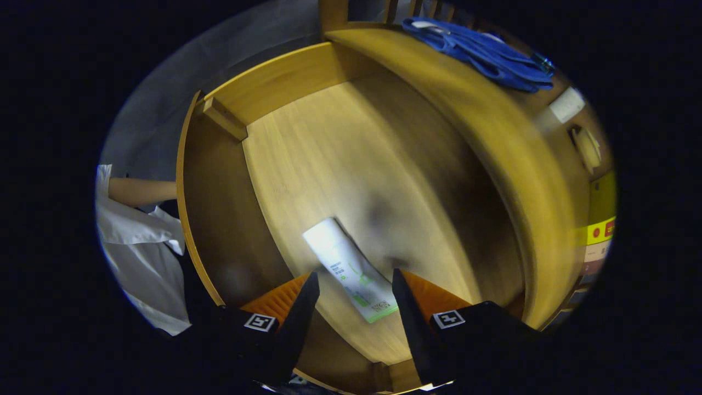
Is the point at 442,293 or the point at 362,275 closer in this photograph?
the point at 442,293

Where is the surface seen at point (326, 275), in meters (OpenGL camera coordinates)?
(-0.033, -0.089, -0.182)

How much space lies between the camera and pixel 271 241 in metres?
0.182

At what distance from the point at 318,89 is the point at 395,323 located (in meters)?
0.381

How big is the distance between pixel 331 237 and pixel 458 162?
18.1cm

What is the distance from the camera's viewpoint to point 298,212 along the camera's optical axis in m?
0.191

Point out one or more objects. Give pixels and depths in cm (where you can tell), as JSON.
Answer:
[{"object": "white squeeze tube", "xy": [351, 269], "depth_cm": 16.7}, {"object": "wooden table", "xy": [493, 127]}, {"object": "pulled-open wooden drawer", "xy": [307, 165], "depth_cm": 19.7}, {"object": "small white block", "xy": [567, 104]}]

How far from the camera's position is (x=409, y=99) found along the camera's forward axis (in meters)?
0.207

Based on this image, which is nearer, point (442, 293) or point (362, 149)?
point (442, 293)

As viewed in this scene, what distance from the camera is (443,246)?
0.596 feet

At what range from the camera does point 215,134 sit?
0.145 meters

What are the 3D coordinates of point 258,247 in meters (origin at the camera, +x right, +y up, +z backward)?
(-0.095, -0.048, -0.152)

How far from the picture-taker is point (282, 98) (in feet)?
0.651

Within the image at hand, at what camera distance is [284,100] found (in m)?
0.204

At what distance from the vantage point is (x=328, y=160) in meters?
0.197

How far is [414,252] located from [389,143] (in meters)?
0.145

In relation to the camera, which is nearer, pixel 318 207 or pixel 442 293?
pixel 442 293

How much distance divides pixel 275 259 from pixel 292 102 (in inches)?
9.62
